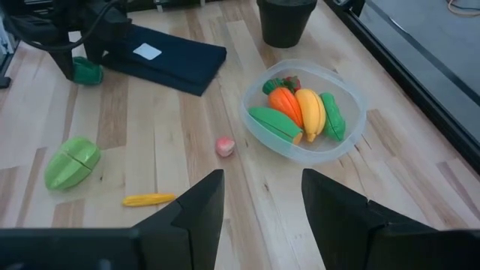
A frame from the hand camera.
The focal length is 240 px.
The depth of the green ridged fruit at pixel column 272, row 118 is 34 centimetres.
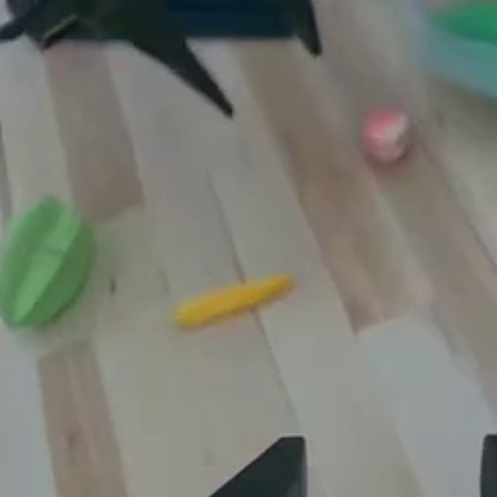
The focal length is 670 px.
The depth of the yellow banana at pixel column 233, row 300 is 36 centimetres.
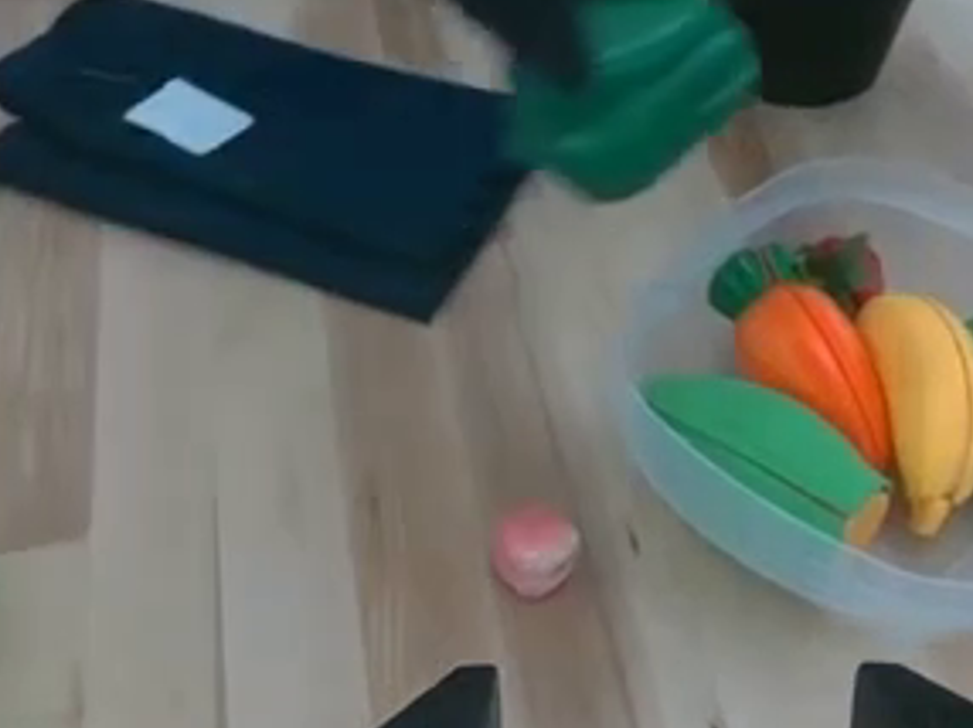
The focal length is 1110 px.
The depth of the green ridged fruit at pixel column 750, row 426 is 34 centimetres.
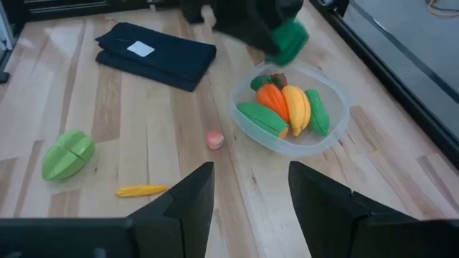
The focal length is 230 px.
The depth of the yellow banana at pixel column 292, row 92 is 38 centimetres.
